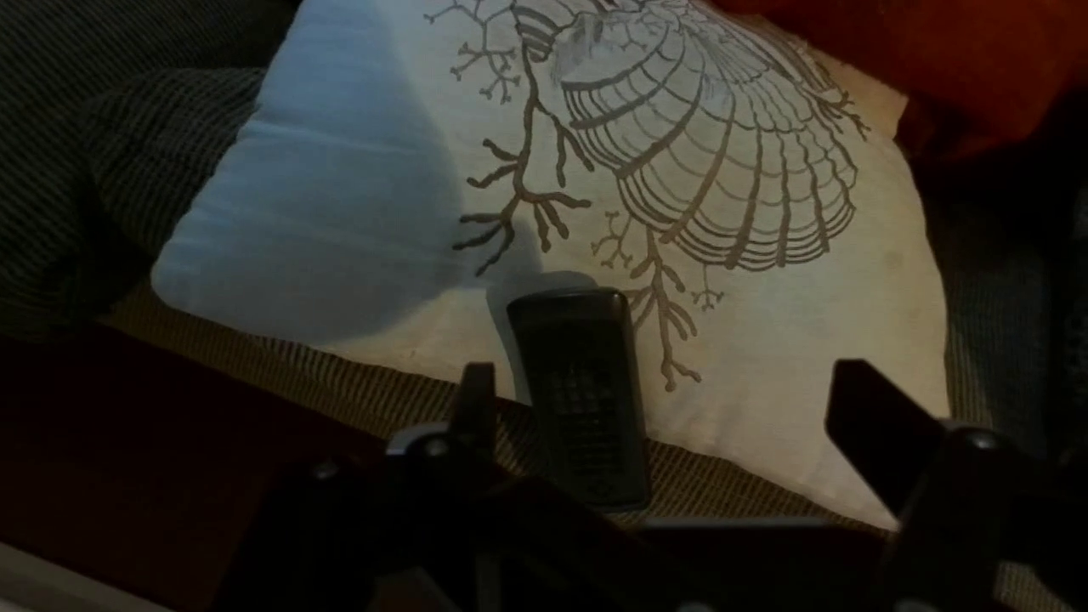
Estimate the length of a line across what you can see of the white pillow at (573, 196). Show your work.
Real span: about 37.5 cm
Edge pixels: (259, 100), (946, 312)
Apparent span = sqrt((946 - 259)^2 + (312 - 100)^2) = 719 px
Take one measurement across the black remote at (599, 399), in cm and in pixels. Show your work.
Real span: about 5.1 cm
Edge pixels: (533, 408), (639, 394)
Apparent span = sqrt((639 - 533)^2 + (408 - 394)^2) = 107 px
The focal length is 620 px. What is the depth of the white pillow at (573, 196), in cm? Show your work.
Distance from the camera = focal length * real span / apparent span = 620 * 37.5 / 719 = 32.3 cm
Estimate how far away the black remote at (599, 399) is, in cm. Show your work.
Distance from the camera = focal length * real span / apparent span = 620 * 5.1 / 107 = 29.6 cm
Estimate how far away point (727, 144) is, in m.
0.319
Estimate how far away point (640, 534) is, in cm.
9.4
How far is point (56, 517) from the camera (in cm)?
50.7
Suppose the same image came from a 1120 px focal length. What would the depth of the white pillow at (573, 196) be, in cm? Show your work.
Distance from the camera = focal length * real span / apparent span = 1120 * 37.5 / 719 = 58.4 cm
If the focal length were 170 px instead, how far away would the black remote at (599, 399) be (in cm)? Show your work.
Distance from the camera = focal length * real span / apparent span = 170 * 5.1 / 107 = 8.1 cm
